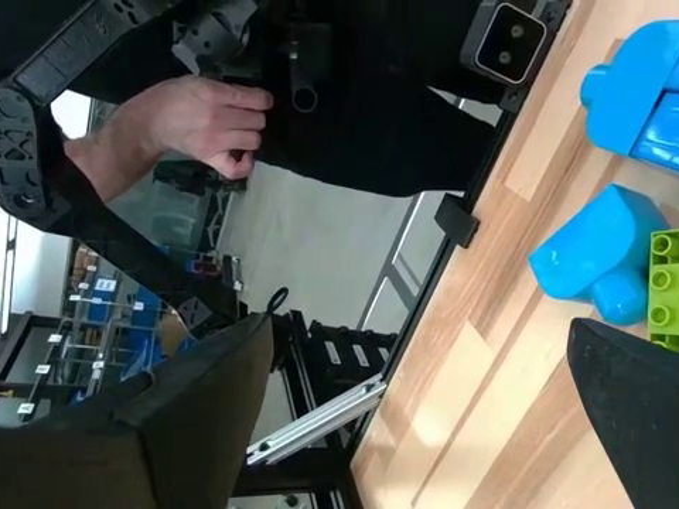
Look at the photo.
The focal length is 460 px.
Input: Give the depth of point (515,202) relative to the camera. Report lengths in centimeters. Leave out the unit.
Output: 32.3
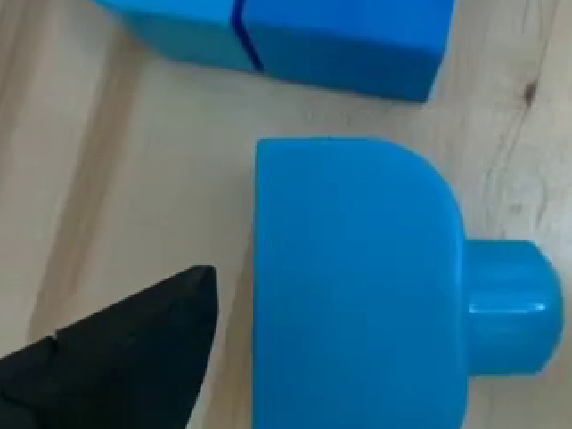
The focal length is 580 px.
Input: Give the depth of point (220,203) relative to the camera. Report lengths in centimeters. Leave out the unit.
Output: 13.8
